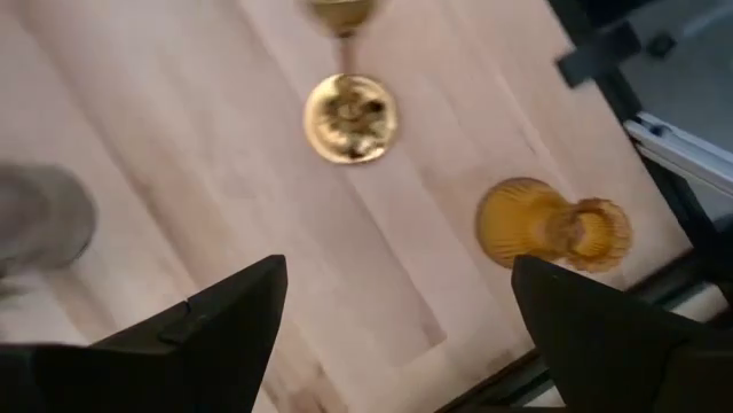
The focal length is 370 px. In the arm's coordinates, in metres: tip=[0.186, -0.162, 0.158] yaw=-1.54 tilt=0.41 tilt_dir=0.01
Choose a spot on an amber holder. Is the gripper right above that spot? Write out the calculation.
Amber holder: pixel (550, 224)
Going straight down, the gripper lands at: (382, 249)
Offset right in the picture ≈ 0.095 m
Offset up in the picture ≈ 0.016 m
Picture right, in the arm's axes = (cos(yaw), sin(yaw)) = (cos(-1.54), sin(-1.54)) = (0.031, -1.000)
Picture up, in the arm's axes = (-sin(yaw), cos(yaw)) = (1.000, 0.031)
Move = offset right × picture right + offset up × picture up = 0.095 × (0.031, -1.000) + 0.016 × (1.000, 0.031) = (0.019, -0.095) m
Goal = tip + move = (0.186, -0.162) + (0.019, -0.095) = (0.205, -0.257) m
Distance to move = √(0.019² + (-0.095)²) = 0.097 m
Lined up (within 0.02 m)? 0.097 ≥ 0.02, so no
